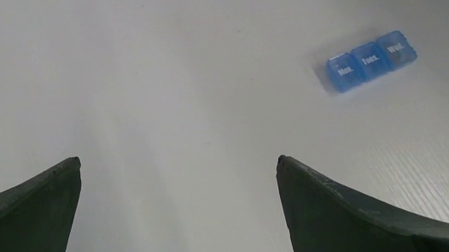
To be level with the pill organiser located at (372, 60), the gripper must still advance 20.2 cm.
The pill organiser located at (372, 60) lies to the gripper's right.
